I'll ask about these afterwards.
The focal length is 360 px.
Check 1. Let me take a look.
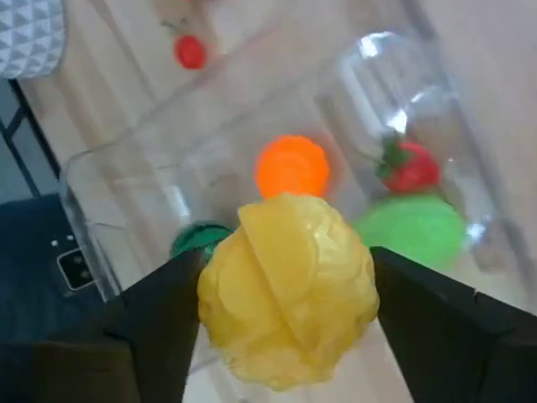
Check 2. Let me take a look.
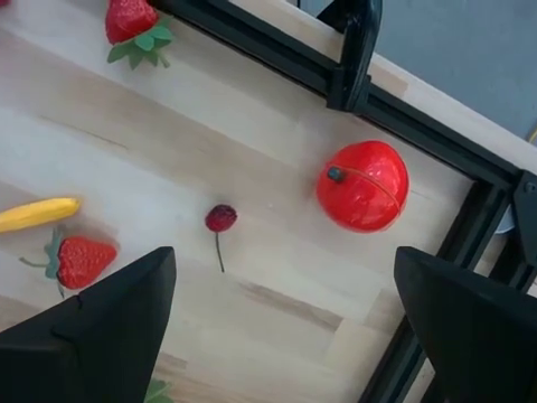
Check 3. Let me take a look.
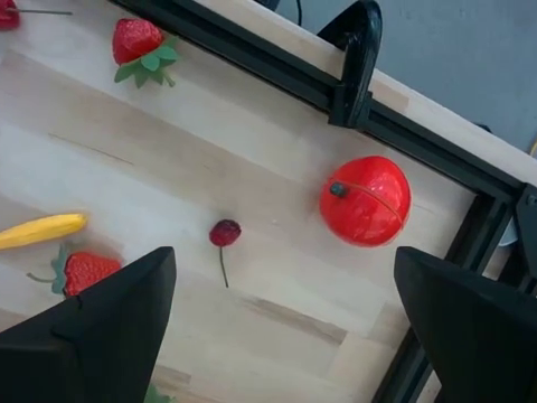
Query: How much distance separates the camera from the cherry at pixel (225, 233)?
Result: 0.241 m from the camera.
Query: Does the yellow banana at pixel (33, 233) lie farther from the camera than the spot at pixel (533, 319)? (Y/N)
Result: Y
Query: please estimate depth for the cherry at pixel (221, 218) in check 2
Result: It's about 0.239 m away.
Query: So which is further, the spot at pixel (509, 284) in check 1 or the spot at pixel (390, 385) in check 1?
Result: That's the spot at pixel (390, 385) in check 1.
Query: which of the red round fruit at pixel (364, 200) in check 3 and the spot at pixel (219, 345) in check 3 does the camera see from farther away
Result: The more distant is the spot at pixel (219, 345) in check 3.
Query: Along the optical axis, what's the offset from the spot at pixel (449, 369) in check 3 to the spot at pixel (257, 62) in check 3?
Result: The spot at pixel (257, 62) in check 3 is farther by 0.142 m.
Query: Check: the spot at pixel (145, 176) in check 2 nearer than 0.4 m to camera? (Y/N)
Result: Y
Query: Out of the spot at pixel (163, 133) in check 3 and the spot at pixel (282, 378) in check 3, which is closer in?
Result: Pretty sure it's the spot at pixel (163, 133) in check 3.
